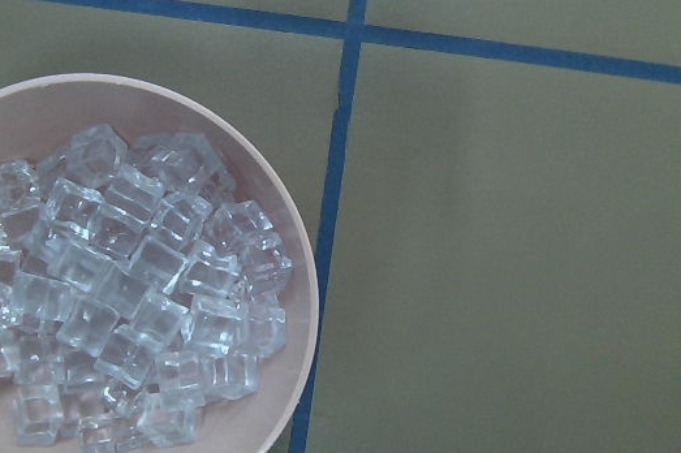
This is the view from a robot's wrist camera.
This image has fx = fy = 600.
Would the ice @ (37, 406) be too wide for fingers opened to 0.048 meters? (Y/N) N
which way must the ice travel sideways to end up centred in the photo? right
